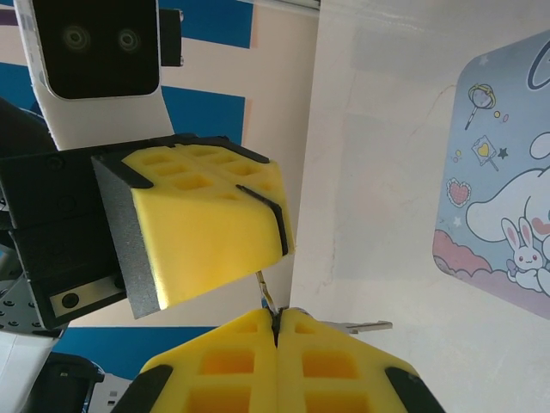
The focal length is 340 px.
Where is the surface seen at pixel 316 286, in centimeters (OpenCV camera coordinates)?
(7.8, 14.4, 60.6)

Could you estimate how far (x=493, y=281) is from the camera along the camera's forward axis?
0.564 feet

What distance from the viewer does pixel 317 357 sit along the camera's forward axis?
71 mm

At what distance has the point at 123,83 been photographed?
132 millimetres

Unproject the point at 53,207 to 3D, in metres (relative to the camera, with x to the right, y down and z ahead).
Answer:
(-0.078, 0.000, 0.119)

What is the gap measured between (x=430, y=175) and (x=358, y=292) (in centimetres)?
19.6

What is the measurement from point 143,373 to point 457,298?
0.30 metres

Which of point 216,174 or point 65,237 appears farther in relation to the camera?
point 65,237

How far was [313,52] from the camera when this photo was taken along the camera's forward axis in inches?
31.14

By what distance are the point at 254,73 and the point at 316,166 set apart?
0.917 feet

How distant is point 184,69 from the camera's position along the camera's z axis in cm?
73.0

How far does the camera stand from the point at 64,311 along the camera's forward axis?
131 mm

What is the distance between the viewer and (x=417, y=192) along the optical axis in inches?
13.90

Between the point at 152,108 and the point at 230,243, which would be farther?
the point at 152,108

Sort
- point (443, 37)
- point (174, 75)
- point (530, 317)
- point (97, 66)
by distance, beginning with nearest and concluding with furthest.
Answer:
point (97, 66) < point (530, 317) < point (443, 37) < point (174, 75)

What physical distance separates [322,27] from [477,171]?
600 mm

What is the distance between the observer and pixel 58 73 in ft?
0.39
